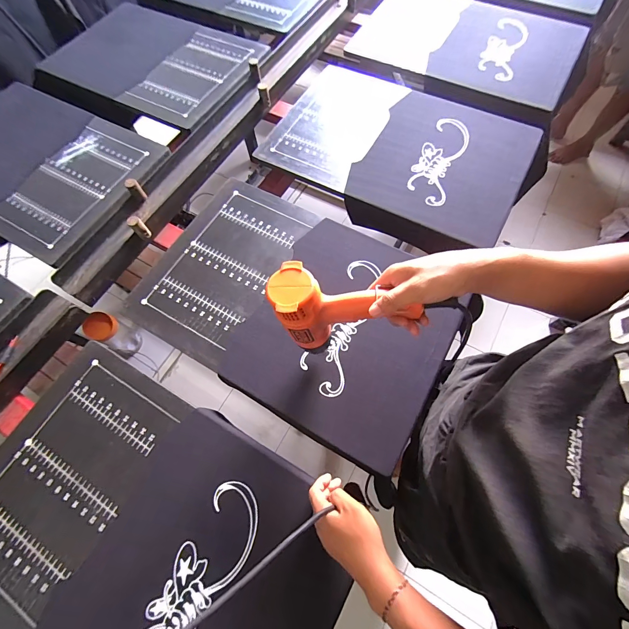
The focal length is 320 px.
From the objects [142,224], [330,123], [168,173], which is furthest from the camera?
[330,123]

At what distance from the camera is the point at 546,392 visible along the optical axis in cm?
30.0

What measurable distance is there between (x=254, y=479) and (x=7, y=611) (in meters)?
0.389

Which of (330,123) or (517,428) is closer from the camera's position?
(517,428)

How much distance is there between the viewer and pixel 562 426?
0.274 metres

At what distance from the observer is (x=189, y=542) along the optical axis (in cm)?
48.3

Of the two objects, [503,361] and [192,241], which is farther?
[192,241]

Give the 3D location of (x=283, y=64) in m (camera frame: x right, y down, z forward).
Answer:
(-0.097, -0.789, 1.009)

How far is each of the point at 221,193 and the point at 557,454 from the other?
2.469 ft

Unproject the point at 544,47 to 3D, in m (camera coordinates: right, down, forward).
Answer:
(0.663, -0.770, 0.923)

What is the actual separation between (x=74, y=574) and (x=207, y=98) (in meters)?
1.090

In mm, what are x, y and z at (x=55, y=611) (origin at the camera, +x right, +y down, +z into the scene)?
(-371, 425, 459)

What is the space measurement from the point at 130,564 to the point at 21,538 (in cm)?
18.7

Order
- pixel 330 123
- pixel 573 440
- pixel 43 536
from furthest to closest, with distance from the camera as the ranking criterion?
pixel 330 123, pixel 43 536, pixel 573 440

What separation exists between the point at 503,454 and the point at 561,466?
64 millimetres

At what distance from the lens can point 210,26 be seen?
1078 mm

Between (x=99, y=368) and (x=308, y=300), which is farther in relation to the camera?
(x=99, y=368)

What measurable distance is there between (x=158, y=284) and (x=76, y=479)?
1.203 feet

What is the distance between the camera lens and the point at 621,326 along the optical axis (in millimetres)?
246

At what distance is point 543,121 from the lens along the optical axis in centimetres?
83.1

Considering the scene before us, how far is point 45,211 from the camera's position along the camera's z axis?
0.765 meters

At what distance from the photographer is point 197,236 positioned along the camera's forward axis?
0.716 metres

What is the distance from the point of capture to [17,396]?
605 millimetres
